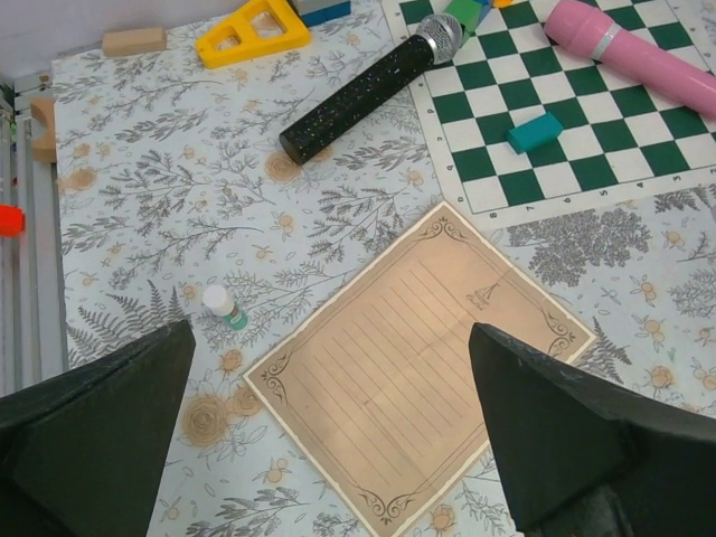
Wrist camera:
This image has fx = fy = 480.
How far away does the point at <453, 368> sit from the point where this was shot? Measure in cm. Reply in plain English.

The camera sees the point at <453, 368> at a depth of 42.3cm.

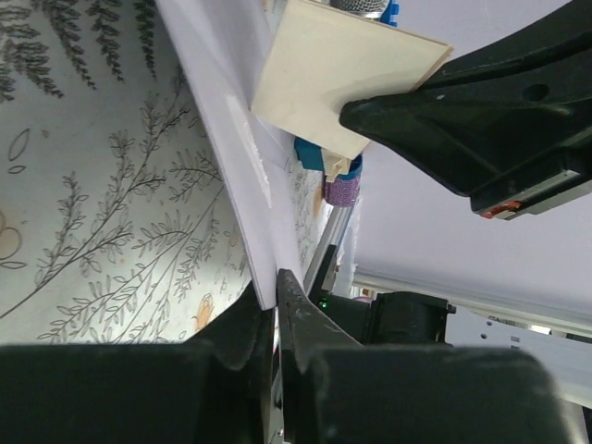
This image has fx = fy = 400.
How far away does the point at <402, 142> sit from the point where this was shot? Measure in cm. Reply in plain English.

The camera sees the point at <402, 142> at a depth of 19.4cm.

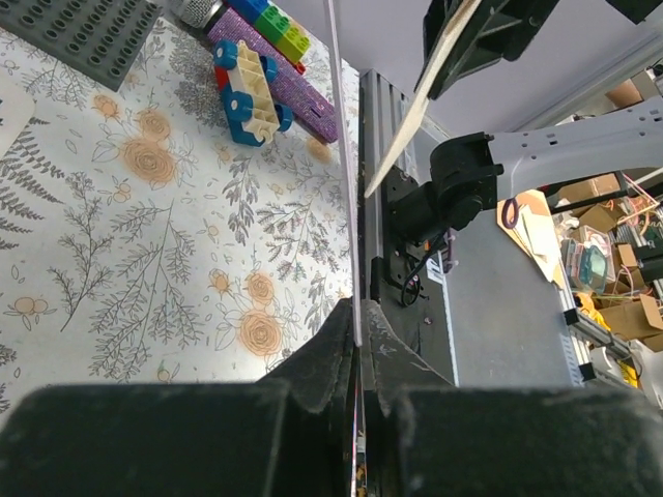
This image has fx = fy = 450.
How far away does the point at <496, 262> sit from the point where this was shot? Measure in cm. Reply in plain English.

The camera sees the point at <496, 262> at a depth of 73.9cm.

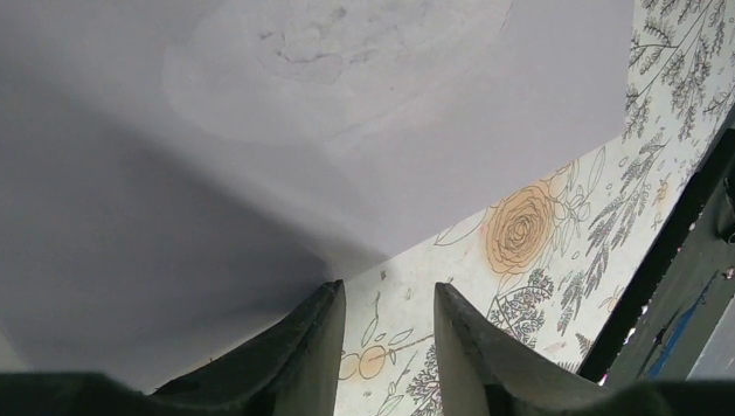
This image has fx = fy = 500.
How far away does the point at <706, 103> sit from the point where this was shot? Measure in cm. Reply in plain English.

The camera sees the point at <706, 103> at a depth of 25.2cm.

